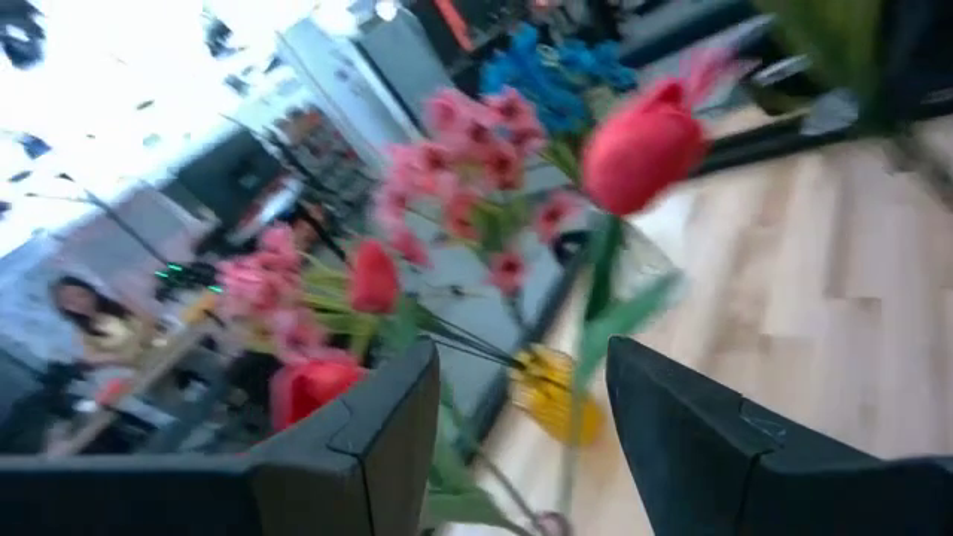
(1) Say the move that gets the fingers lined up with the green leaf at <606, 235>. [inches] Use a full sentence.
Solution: Lining the jaws up with the green leaf at <606, 235> requires a translation of 1.4 inches right and 0.3 inches up.
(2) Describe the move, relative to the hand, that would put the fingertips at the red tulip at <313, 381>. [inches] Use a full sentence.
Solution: Measured from the fingertips in the gripper frame, the red tulip at <313, 381> lies 2.4 inches left, 1.0 inches down and 1.1 inches forward.
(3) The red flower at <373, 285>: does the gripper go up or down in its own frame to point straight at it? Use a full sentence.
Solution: For pointing at the red flower at <373, 285>, the required vertical shift in the gripper's frame is down.
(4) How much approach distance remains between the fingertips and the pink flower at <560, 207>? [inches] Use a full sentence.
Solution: The approach depth from the fingertips to the pink flower at <560, 207> is about 7.6 inches.
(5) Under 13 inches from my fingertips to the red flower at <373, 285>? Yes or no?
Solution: yes
